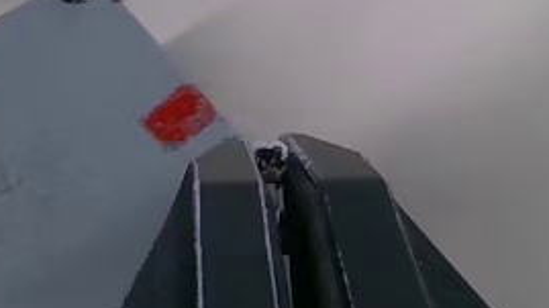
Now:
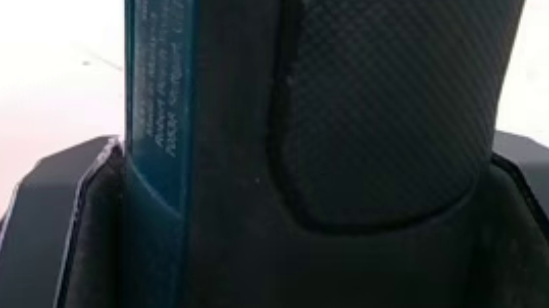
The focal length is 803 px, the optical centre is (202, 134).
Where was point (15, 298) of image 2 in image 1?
on the gripper
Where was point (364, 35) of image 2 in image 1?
out of view
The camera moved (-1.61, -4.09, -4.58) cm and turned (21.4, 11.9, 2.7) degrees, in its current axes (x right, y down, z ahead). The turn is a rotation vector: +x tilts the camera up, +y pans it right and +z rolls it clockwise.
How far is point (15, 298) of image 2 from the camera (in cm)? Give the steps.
Match in image 1: it moves with the camera, so can't triangulate
Depth: about 6.6 cm
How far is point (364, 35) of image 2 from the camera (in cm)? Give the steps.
Match in image 1: out of view, so can't triangulate
Depth: about 6.4 cm
